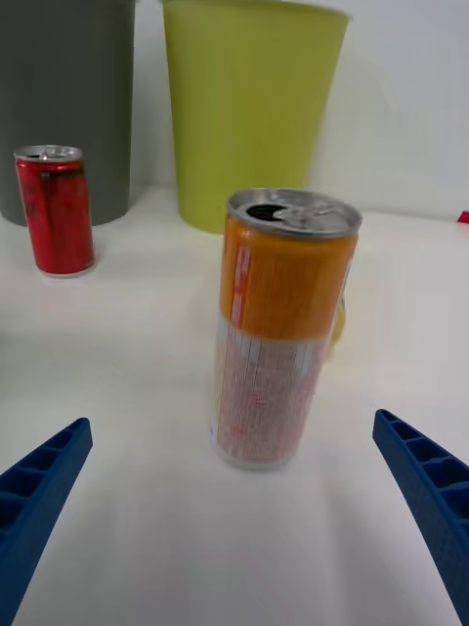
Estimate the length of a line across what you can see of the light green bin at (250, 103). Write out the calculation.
Physical size ≈ 17.0 cm
Edges: (172, 116), (322, 116)
Size in pixels = 322 - 172 = 150 px
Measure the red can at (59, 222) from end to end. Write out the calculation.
Physical size ≈ 11.1 cm
Edges: (46, 145), (68, 274)
Size in pixels = √((68 - 46)² + (274 - 145)²) = 131 px
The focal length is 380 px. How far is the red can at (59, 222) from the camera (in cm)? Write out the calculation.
Distance = focal length · physical size / size in pixels = 380 · 11.1 / 131 = 32.2 cm
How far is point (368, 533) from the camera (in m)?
0.180
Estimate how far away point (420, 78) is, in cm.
50.2
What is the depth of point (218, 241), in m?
0.454
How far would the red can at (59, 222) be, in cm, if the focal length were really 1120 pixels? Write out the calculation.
Distance = focal length · physical size / size in pixels = 1120 · 11.1 / 131 = 94.9 cm
